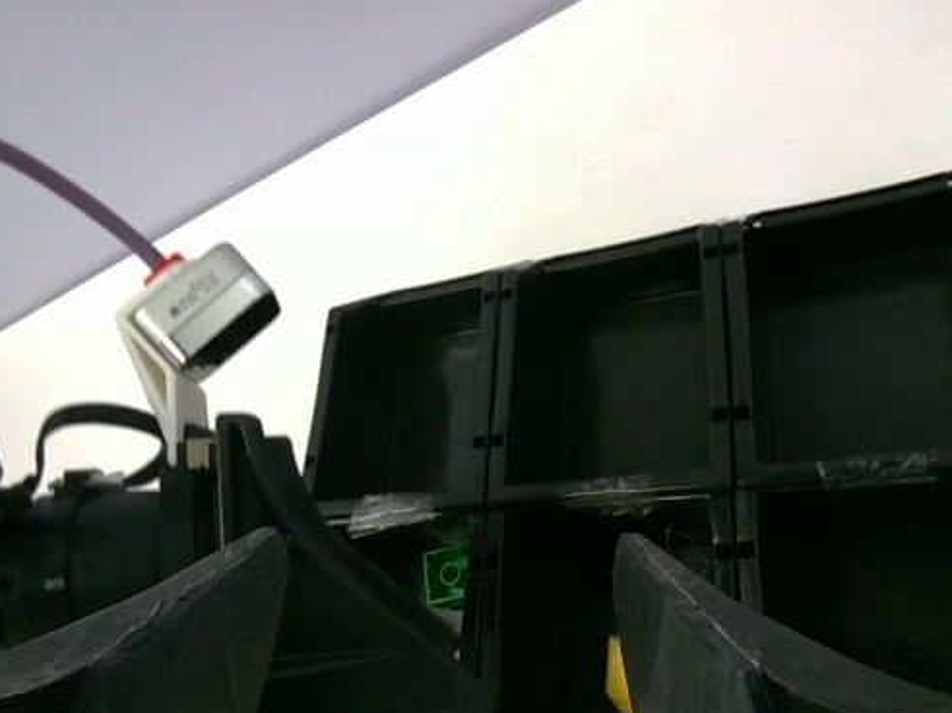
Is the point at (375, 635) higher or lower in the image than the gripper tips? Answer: lower
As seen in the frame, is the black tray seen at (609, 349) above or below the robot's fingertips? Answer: above
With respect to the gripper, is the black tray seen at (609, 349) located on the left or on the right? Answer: right
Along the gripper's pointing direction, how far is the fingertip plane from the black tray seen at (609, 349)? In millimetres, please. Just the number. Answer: 279
